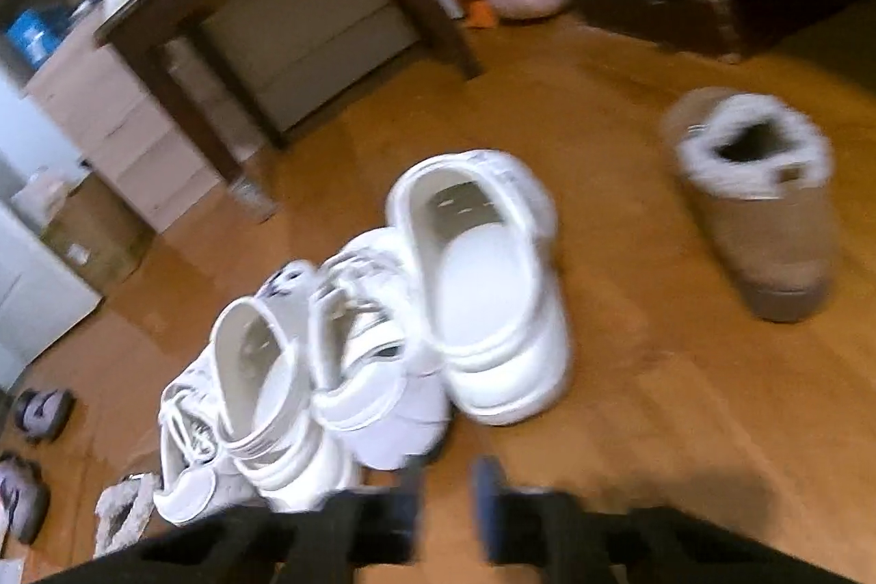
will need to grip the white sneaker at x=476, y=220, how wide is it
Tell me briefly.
Around 8.5 cm, I'd say.
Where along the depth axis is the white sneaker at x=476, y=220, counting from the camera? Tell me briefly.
I'd estimate 38.9 cm.
